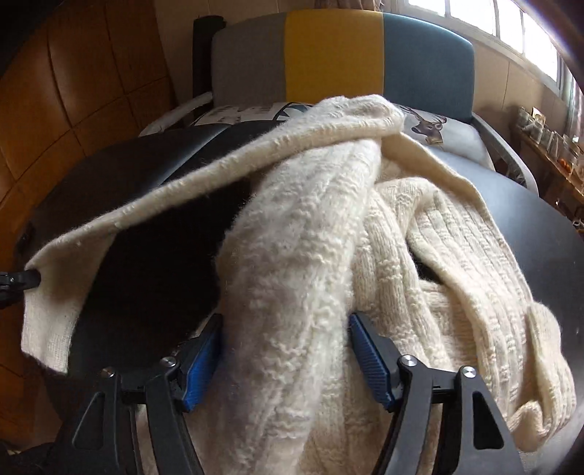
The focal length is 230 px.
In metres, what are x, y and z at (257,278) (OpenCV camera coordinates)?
(-0.013, 0.010, 0.090)

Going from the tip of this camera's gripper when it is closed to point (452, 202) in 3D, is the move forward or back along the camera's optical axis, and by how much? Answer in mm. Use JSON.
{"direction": "forward", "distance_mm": 41}

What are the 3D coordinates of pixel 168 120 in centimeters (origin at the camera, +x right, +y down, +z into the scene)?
(-49.0, -54.3, 70.1)

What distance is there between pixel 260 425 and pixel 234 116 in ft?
2.693

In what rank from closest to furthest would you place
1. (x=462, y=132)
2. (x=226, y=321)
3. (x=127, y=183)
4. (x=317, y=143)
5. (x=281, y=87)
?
(x=226, y=321) → (x=317, y=143) → (x=127, y=183) → (x=462, y=132) → (x=281, y=87)

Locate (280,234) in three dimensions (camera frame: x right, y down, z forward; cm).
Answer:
(-0.3, -0.8, 9.3)

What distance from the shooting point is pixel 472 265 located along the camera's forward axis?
12.9 centimetres

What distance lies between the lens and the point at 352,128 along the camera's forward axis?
12.9 centimetres

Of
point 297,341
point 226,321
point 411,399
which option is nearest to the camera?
point 411,399

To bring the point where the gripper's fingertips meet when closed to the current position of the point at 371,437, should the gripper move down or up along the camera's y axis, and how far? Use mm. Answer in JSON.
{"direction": "down", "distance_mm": 42}

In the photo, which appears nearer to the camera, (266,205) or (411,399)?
(411,399)

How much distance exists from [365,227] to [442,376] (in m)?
0.081

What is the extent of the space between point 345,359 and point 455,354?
0.075 meters

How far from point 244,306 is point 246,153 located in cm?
8.8

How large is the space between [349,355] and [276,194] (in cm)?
8.3

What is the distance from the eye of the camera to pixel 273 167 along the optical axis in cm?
12.6

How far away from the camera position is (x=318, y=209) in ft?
0.308

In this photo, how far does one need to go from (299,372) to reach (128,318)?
175mm

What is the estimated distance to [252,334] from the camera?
0.272 ft

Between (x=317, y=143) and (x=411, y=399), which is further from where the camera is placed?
(x=317, y=143)

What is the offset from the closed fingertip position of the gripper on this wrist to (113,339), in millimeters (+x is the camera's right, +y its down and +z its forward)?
(-158, 40, 16)

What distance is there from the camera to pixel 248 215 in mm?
108

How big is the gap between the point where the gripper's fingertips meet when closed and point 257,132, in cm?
34.2

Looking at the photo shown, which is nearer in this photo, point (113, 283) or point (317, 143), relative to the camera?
point (317, 143)

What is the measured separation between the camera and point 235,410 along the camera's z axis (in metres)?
0.069

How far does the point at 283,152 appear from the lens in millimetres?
124

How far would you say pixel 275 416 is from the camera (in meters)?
0.063
